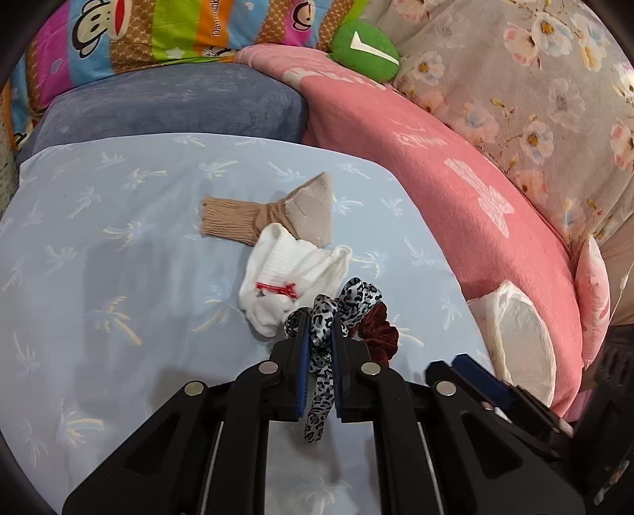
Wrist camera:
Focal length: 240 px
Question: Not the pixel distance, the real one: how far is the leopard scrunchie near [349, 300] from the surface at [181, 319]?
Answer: 123 mm

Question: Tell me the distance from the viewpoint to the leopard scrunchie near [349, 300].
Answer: 152 mm

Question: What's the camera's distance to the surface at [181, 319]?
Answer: 155 mm

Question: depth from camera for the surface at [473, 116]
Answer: 756 mm

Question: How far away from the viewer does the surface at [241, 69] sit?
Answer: 583 mm

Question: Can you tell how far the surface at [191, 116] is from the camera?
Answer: 385 mm

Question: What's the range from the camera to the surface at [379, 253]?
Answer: 273 mm

